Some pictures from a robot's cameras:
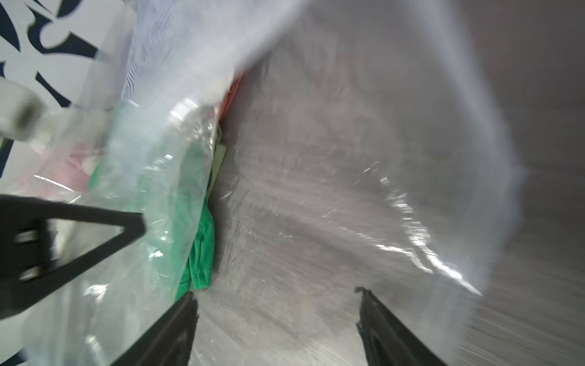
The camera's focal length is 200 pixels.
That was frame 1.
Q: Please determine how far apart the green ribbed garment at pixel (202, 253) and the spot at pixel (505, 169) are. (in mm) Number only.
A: 293
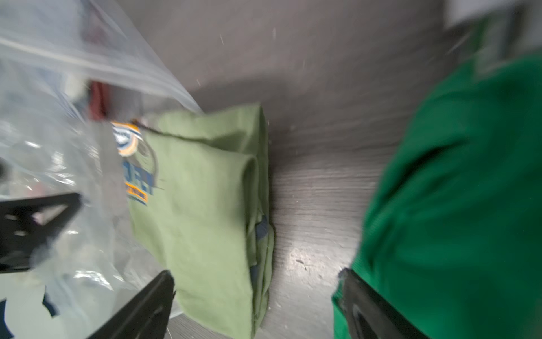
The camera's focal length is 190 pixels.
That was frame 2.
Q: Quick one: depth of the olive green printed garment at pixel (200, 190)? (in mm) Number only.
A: 132
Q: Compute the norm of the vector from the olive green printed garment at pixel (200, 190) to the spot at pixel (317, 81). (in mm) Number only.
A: 103
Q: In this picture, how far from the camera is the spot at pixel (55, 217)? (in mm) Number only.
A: 235
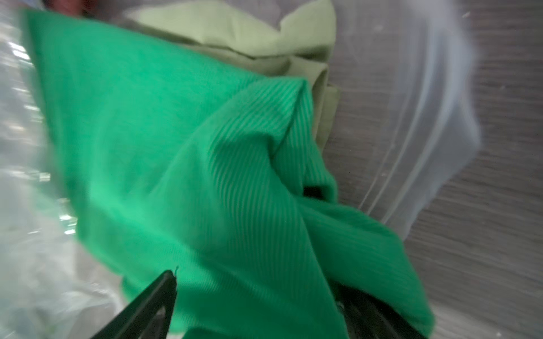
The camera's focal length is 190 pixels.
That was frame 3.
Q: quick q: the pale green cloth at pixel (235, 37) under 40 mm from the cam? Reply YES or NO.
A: NO.
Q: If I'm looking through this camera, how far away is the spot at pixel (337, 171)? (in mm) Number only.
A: 107
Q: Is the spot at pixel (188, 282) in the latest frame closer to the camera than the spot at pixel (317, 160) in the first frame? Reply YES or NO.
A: YES.
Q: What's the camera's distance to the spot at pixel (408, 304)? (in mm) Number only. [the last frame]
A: 65
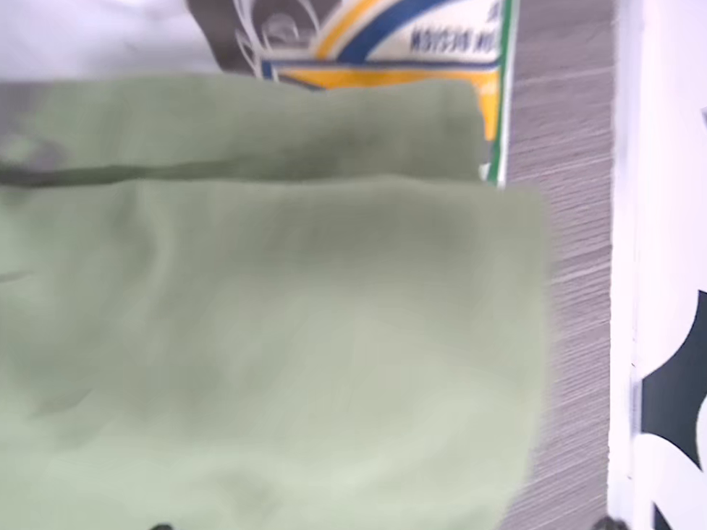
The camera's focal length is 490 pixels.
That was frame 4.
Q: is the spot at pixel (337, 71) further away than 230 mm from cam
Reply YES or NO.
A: NO.
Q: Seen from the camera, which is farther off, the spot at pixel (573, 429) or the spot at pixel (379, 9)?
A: spot at pixel (573, 429)
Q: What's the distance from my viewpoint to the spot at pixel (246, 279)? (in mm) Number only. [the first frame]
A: 241
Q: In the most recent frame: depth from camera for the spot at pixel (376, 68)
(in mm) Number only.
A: 155
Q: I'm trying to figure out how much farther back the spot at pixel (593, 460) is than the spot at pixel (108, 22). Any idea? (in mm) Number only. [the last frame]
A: 124
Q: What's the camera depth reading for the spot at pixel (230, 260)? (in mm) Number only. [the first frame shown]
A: 257
